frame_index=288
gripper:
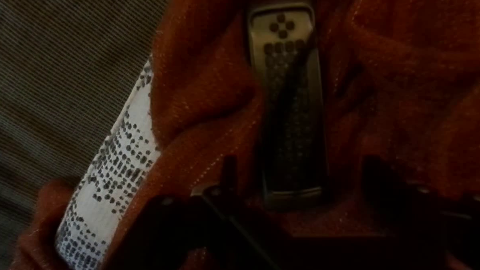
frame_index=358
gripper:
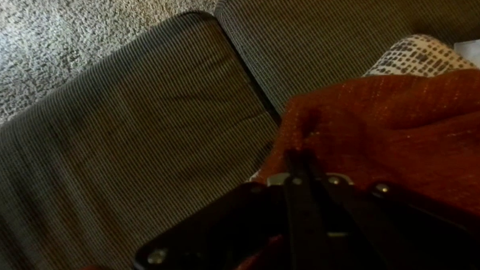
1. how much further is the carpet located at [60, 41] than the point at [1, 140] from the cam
493 millimetres
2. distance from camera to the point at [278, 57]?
462 millimetres
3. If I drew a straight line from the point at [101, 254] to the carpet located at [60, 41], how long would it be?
805 millimetres
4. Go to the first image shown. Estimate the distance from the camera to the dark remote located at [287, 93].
193 millimetres
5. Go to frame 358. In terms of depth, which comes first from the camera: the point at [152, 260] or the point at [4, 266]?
The point at [152, 260]
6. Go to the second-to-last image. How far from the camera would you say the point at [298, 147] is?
199 millimetres
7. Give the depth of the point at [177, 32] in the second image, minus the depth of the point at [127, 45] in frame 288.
85 millimetres
